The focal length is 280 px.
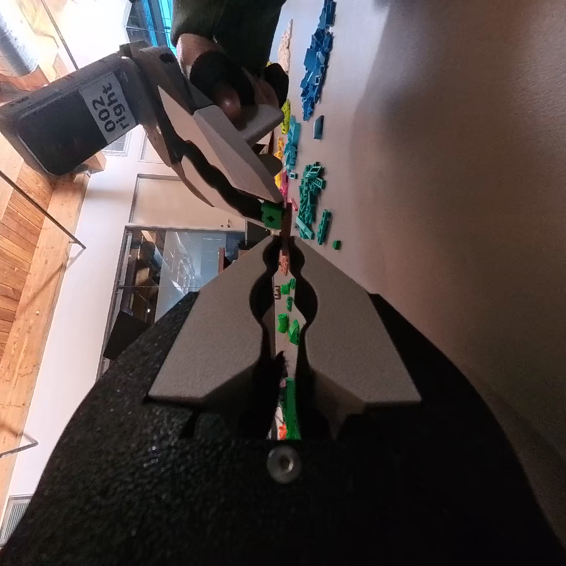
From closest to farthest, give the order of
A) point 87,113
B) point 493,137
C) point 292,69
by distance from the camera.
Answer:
point 493,137
point 87,113
point 292,69

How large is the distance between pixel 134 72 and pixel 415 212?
0.187 metres

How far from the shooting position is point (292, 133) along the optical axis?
0.383 m

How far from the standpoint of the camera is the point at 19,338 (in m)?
3.418

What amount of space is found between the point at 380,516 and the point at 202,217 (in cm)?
476.1

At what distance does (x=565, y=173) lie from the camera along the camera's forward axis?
0.068m

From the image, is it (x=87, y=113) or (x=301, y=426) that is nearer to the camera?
(x=87, y=113)

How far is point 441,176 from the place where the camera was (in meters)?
0.110

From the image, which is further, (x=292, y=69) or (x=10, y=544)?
(x=292, y=69)

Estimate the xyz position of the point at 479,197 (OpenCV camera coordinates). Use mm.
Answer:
(65, -29, 93)

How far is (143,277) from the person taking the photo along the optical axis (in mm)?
4105

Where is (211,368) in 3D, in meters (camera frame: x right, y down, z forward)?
(-0.018, 0.021, 0.072)

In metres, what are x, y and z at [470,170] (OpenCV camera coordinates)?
(0.065, -0.039, 0.097)

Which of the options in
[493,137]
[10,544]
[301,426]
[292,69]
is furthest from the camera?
[292,69]

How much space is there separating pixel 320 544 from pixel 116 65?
0.270 metres

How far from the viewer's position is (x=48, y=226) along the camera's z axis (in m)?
3.871

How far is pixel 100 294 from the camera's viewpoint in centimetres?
384.3

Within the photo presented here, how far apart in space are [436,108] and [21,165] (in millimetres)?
4113

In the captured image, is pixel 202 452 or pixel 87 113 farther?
pixel 87 113

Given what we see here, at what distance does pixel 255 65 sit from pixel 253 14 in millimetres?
29

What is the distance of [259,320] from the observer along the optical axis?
0.105 metres

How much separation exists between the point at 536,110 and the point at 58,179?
5495 millimetres

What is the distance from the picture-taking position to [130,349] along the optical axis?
0.249ft
